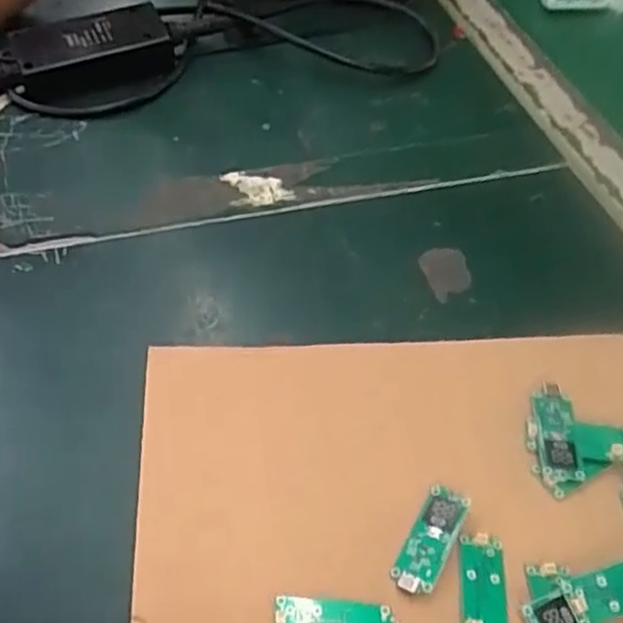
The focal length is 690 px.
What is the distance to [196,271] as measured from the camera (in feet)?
1.490

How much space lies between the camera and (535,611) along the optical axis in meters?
0.303

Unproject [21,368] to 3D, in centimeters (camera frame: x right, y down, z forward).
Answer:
(-22.1, 4.3, 50.6)

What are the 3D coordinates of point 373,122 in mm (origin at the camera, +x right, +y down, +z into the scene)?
(44, -138, 504)

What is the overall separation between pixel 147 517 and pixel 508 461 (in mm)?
177

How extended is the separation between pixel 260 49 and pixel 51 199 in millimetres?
224

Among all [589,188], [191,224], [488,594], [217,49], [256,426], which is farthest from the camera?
[217,49]

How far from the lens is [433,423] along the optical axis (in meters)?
0.360

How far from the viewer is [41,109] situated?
0.485m

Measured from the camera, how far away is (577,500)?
0.341 metres

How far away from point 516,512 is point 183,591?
0.157 meters

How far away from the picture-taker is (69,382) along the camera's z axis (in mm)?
515

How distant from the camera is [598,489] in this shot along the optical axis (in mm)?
344

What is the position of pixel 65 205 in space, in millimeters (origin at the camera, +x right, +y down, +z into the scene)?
(-160, -69, 432)

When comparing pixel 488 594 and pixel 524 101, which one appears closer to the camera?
pixel 488 594

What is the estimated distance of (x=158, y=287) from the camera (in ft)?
1.506

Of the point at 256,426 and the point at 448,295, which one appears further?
the point at 448,295

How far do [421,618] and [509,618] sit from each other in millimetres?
37

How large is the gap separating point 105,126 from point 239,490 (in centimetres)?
29.6

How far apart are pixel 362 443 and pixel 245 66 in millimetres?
330

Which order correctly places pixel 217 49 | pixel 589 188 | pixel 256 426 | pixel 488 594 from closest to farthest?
pixel 488 594 < pixel 256 426 < pixel 589 188 < pixel 217 49

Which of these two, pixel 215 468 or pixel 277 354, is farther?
pixel 277 354

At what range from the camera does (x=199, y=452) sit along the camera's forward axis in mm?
333
